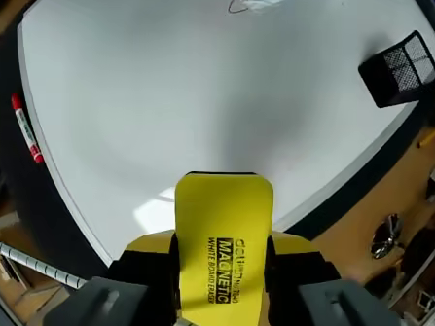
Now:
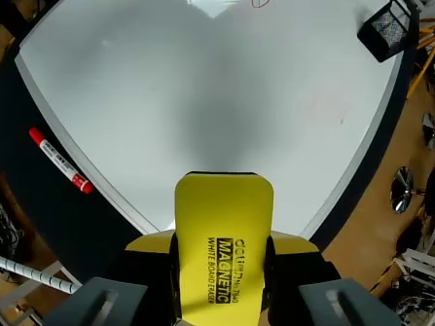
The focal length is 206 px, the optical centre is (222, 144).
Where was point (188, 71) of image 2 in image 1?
[132, 75]
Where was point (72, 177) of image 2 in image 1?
[30, 146]
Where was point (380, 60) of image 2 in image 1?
[379, 105]
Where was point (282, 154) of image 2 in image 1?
hidden
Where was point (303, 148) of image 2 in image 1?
hidden
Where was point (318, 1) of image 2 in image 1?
[321, 16]
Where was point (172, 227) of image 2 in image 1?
[89, 213]
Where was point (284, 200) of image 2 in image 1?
hidden
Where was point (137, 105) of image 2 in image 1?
[84, 99]
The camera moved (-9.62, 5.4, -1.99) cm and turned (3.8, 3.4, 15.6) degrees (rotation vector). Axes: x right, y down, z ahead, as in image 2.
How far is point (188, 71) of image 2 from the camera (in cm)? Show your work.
In image 1: (132, 75)
Lens distortion: too large to triangulate
Estimated depth ≈ 23.8 cm
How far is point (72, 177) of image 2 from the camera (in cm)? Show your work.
In image 1: (30, 146)
Lens distortion: too large to triangulate
Estimated depth ≈ 20.6 cm
